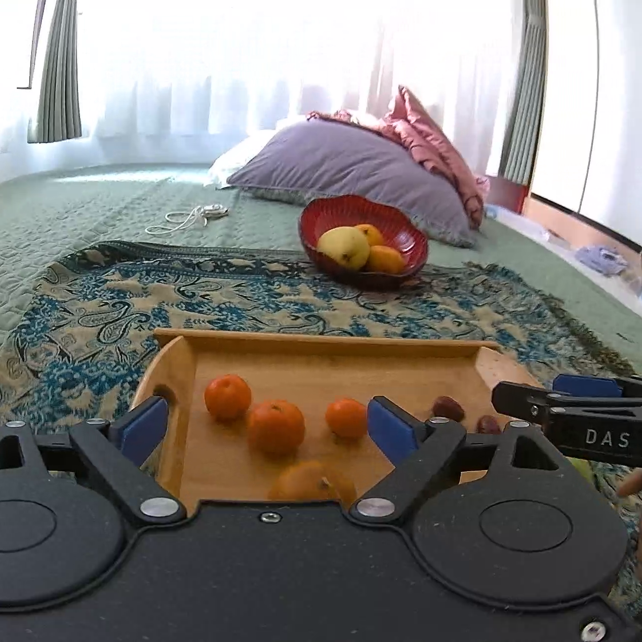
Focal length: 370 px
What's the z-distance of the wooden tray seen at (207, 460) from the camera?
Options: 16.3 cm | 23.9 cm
23.9 cm
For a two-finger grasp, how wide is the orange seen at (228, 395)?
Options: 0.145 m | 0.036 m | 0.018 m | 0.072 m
0.036 m
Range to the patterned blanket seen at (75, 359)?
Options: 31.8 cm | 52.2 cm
31.8 cm
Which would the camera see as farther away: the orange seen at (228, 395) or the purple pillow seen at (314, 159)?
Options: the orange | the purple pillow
the purple pillow
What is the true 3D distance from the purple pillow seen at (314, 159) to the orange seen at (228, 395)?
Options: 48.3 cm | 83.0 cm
83.0 cm
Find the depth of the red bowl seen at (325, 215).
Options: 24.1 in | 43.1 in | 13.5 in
24.1 in
